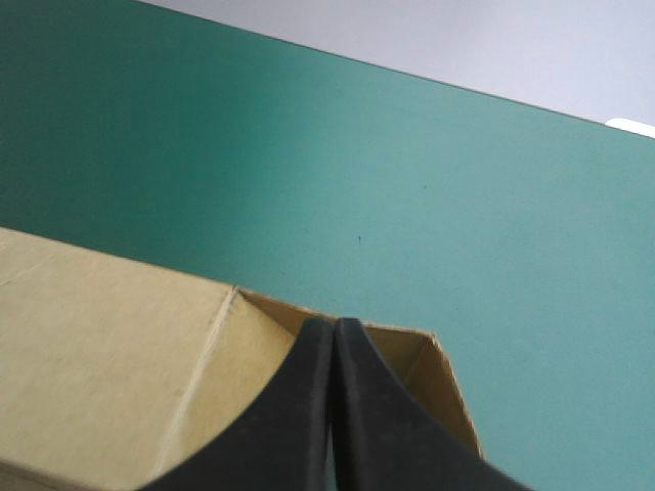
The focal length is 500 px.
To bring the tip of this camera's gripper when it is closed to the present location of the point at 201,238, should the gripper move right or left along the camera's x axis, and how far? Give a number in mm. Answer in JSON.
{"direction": "left", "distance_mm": 119}

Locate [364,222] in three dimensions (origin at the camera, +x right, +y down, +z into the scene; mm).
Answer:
(37, 1, 486)

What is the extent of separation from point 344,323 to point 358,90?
477 millimetres

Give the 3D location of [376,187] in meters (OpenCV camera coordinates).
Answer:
(0.049, -0.034, 0.504)

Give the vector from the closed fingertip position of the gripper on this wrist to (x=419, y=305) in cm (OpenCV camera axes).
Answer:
(8.1, 4.2, 32.8)

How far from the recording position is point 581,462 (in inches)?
15.59

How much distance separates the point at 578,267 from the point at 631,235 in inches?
2.68

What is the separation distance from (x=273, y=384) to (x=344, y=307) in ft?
1.195

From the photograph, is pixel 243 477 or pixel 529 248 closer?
pixel 243 477

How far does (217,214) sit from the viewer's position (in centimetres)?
48.6

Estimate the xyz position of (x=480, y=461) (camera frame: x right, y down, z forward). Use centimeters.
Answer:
(2.0, 3.1, 6.7)

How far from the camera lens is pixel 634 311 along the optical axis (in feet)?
1.490

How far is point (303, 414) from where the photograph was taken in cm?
7.8

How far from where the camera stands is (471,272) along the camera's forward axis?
46.7 centimetres

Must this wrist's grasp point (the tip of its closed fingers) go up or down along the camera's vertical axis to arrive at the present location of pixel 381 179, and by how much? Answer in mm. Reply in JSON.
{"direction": "up", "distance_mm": 75}

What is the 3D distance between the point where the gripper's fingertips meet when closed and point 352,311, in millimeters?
328

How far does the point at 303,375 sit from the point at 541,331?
40.7 cm

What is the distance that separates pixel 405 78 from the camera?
56.9 cm

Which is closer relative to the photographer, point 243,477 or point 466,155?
point 243,477

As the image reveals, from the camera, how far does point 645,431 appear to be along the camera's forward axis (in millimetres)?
408

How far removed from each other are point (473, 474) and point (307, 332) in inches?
1.99

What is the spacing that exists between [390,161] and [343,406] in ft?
1.462

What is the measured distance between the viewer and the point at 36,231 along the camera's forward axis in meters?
0.470

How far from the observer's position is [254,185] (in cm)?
50.1
